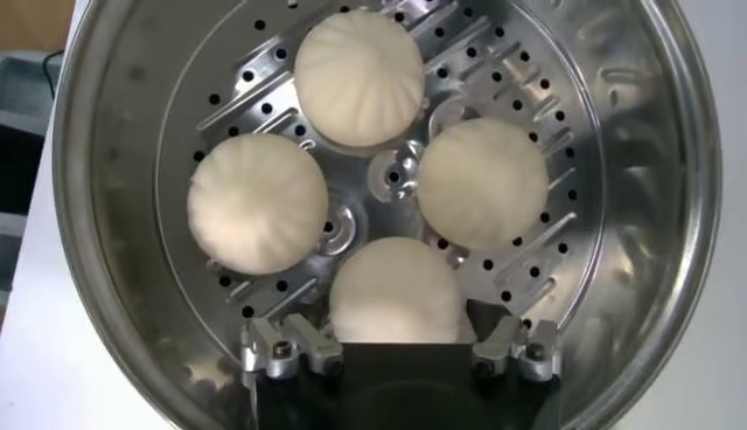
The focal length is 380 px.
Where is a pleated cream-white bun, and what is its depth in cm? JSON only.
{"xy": [258, 200], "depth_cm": 19.3}
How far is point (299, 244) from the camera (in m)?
0.206
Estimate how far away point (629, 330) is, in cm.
18.3
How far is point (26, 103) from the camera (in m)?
0.848
